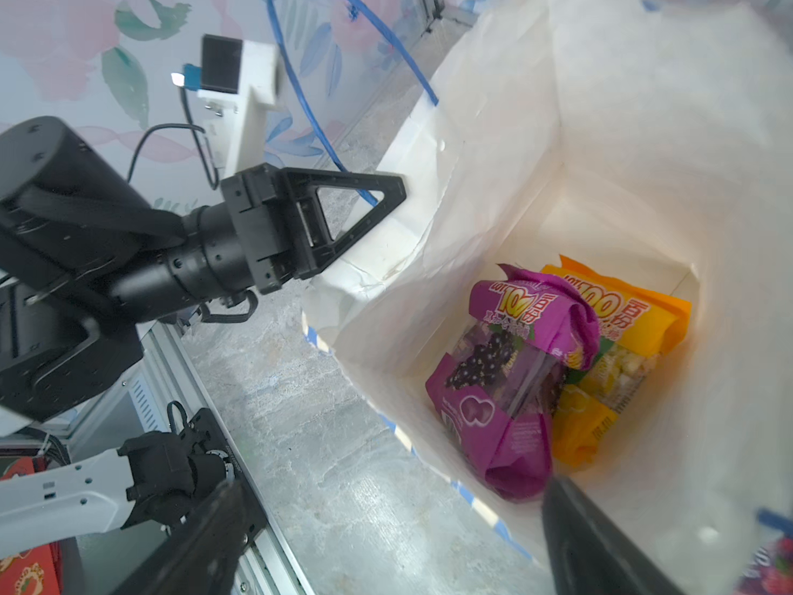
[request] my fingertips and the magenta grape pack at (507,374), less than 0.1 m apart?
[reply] No.
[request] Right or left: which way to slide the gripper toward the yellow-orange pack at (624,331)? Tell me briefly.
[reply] Right, that's it.
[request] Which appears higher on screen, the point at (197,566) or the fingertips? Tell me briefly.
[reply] The fingertips are higher in the frame.
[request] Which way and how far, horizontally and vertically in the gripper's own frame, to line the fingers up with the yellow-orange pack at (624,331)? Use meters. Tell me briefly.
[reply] Shift 0.213 m right and 0.081 m down.
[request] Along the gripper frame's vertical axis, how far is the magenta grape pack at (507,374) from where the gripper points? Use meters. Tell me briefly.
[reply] Move the gripper 0.097 m down.
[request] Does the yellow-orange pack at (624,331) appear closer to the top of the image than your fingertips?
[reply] Yes.
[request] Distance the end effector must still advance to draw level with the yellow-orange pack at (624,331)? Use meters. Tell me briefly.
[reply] That'd be 0.206 m.
